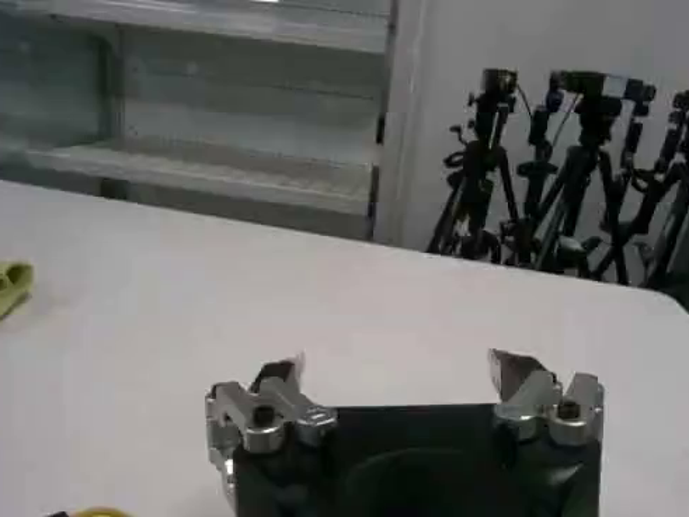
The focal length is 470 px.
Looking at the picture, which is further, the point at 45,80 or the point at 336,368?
the point at 45,80

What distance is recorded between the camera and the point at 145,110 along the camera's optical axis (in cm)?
156.2

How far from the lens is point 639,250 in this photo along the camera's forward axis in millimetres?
1285

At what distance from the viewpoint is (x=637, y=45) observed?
4.458ft

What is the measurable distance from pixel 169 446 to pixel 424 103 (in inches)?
55.24

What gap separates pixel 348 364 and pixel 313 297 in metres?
0.122

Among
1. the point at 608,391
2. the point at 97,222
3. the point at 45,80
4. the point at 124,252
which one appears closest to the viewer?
the point at 608,391

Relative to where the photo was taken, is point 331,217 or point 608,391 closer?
point 608,391

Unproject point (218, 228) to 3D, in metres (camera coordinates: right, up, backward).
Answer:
(-0.169, 0.040, -0.650)

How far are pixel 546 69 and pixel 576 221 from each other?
1.782ft

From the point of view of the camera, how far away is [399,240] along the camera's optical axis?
62.54 inches

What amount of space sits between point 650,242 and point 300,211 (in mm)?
1086

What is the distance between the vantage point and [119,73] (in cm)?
154.1

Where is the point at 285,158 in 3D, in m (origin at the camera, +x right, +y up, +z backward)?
(-0.178, 0.310, -1.472)

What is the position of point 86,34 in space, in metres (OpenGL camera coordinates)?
(-0.754, 0.657, -1.448)

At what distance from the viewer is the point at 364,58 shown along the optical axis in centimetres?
136.3

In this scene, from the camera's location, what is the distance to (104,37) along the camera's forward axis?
148.4 cm

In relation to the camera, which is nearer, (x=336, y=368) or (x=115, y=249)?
(x=336, y=368)

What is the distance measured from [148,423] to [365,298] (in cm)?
24.7

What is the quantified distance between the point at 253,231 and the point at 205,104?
1.013m

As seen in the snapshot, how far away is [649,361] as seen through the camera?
1.339 feet

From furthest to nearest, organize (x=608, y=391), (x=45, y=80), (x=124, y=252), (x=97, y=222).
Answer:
1. (x=45, y=80)
2. (x=97, y=222)
3. (x=124, y=252)
4. (x=608, y=391)

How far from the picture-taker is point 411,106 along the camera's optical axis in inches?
56.21
